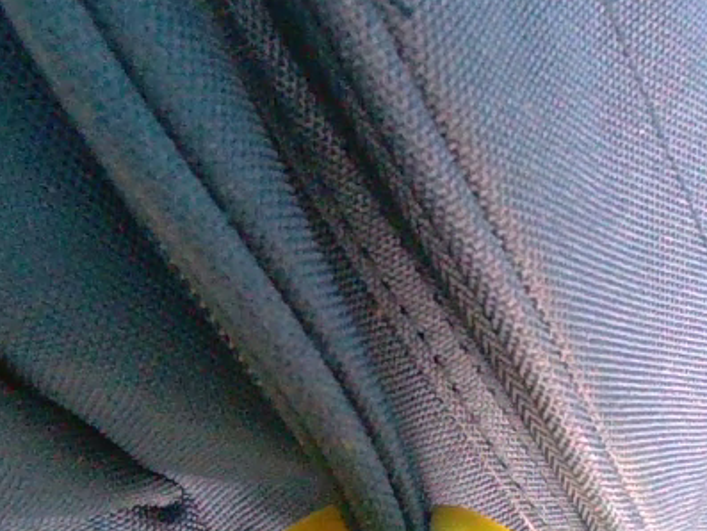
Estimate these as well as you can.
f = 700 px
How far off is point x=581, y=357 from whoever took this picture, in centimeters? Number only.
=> 8.6
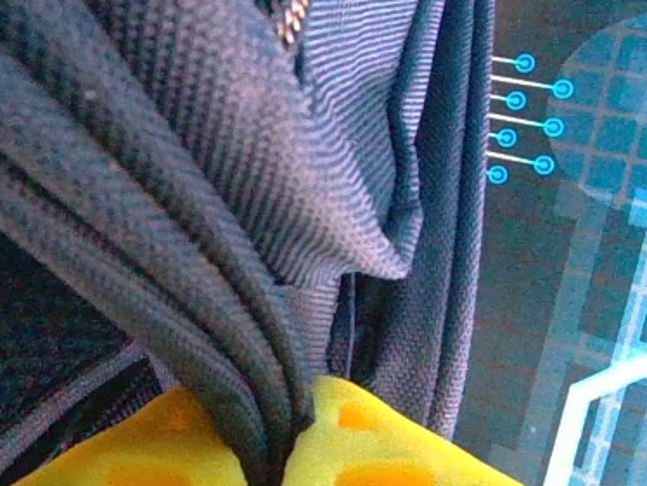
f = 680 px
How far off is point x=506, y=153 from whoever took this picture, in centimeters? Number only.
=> 66.6
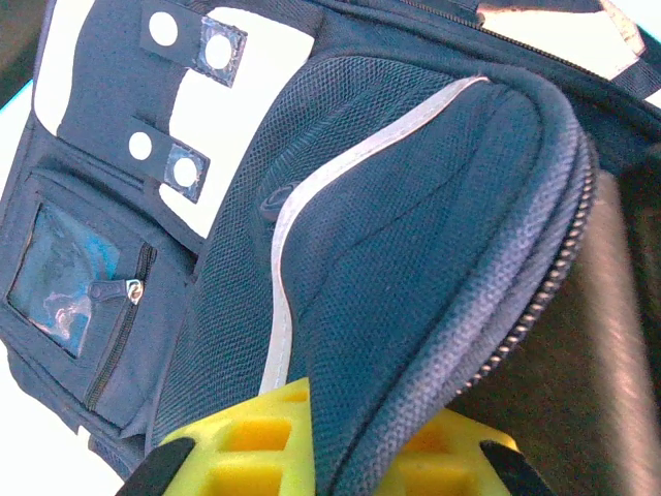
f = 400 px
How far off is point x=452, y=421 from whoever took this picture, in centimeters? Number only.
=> 6.8
